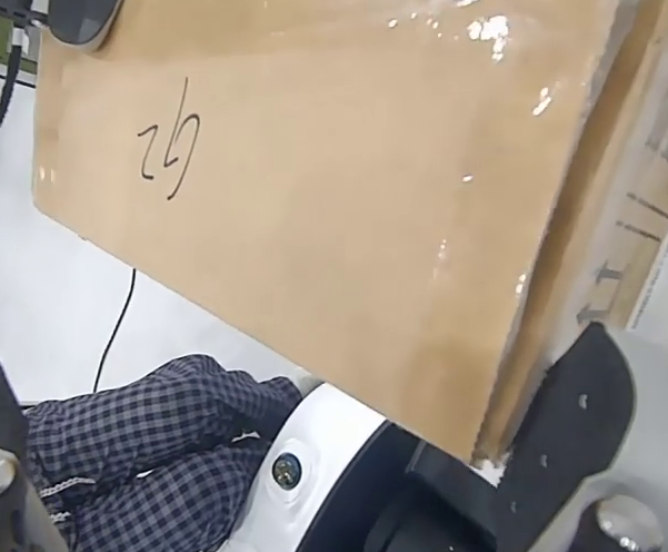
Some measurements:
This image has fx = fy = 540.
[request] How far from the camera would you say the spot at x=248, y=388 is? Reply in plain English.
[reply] The camera is 893 millimetres from the spot at x=248, y=388.
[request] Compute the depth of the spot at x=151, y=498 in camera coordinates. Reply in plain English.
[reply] The spot at x=151, y=498 sits about 746 millimetres away.
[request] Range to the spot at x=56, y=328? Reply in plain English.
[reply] Somewhere near 2065 millimetres.
